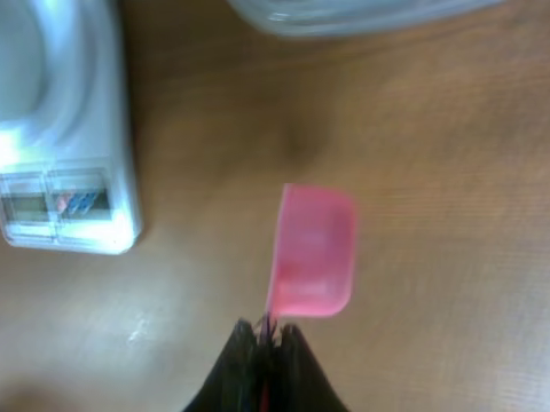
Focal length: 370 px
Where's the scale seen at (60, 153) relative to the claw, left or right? left
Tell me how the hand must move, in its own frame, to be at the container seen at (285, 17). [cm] right: 0.4 centimeters, up: 7.8 centimeters, forward: 8.5 centimeters
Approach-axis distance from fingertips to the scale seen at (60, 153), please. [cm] around 19.6 centimeters
